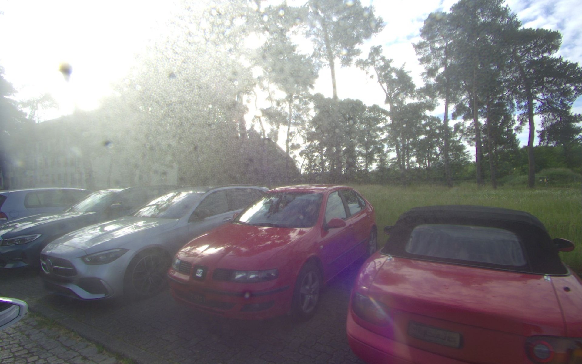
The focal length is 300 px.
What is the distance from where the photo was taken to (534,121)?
118 ft

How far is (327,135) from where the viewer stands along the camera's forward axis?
55.3 m

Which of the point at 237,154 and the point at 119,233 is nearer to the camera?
the point at 119,233

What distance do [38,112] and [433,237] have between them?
28.9 m

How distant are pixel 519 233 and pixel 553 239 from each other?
0.80 feet

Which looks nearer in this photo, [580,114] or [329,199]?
[329,199]

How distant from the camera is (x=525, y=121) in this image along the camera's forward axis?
112ft

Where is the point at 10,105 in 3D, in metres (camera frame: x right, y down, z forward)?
(-32.89, -9.23, 34.88)

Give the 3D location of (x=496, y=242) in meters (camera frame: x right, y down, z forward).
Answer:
(2.25, 0.58, 3.27)

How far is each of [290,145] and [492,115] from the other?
1268 inches

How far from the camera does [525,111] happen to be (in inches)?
1354

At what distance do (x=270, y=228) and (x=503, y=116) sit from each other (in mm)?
48090

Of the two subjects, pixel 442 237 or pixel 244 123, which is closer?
pixel 442 237

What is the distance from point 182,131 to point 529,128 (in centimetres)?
3992

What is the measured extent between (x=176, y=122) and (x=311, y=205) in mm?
23405

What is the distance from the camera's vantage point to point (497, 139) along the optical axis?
1704 inches

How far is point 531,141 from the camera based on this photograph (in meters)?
36.0

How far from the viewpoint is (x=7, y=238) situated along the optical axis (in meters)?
5.05

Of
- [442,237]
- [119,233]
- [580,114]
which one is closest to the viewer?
[442,237]

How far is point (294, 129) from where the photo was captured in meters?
56.5

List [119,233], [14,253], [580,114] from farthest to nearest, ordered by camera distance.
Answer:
[580,114] > [14,253] > [119,233]

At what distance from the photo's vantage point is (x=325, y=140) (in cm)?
4948

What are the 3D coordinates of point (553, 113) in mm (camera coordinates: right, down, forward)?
(31036, -8397, 35195)
